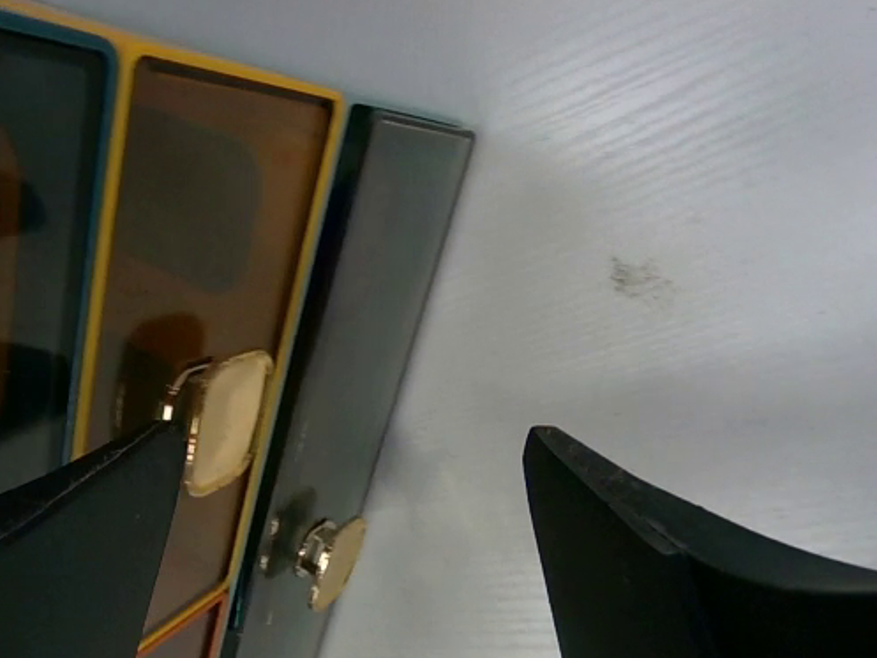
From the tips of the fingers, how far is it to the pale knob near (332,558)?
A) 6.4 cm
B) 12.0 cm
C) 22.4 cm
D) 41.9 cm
B
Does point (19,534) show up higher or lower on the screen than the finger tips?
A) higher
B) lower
B
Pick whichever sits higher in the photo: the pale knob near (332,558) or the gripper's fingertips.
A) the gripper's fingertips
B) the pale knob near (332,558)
A
